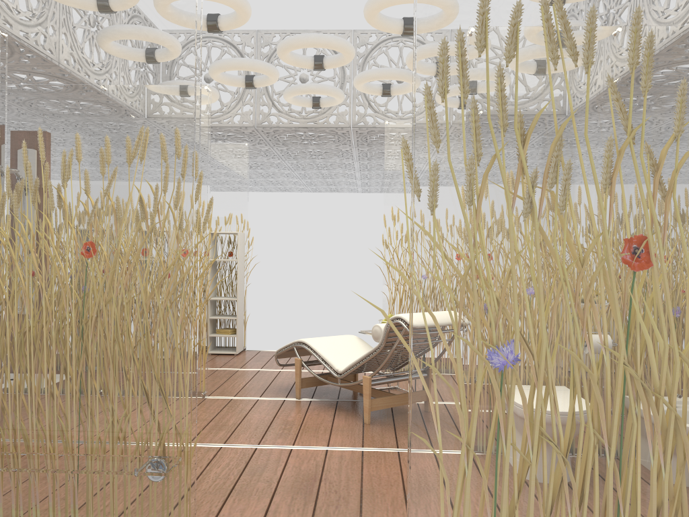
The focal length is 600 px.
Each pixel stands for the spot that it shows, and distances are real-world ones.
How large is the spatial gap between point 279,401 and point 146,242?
9.05 ft

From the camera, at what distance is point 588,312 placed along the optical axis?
3.77ft

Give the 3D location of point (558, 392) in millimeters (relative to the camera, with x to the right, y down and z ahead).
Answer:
(414, 258, 1153)

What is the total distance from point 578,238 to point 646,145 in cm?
22

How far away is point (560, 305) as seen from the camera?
3.78 ft

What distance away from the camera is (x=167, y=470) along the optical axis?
2.23 metres

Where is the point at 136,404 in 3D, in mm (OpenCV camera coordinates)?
(-854, 602, 2455)

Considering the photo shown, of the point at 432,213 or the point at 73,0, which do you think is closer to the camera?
the point at 432,213

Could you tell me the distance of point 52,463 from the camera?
7.49 ft

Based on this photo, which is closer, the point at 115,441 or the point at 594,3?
the point at 594,3

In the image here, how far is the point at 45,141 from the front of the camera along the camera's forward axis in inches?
97.2

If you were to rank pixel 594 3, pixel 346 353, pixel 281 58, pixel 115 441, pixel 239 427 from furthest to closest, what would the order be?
pixel 281 58 → pixel 346 353 → pixel 239 427 → pixel 115 441 → pixel 594 3

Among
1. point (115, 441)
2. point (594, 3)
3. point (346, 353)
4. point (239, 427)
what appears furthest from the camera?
point (346, 353)

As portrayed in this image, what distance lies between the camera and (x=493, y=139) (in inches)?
45.6

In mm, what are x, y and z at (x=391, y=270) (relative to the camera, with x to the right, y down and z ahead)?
(489, 121, 6155)

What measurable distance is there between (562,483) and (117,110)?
7.06 feet

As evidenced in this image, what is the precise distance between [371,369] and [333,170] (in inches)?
271

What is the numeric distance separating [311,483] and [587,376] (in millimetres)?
2298

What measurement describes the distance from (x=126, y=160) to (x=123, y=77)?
0.34 metres

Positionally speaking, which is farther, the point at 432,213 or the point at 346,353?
the point at 346,353

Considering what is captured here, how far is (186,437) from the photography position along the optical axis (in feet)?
8.03

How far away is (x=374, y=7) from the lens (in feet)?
14.2

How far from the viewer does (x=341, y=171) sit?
11148 millimetres
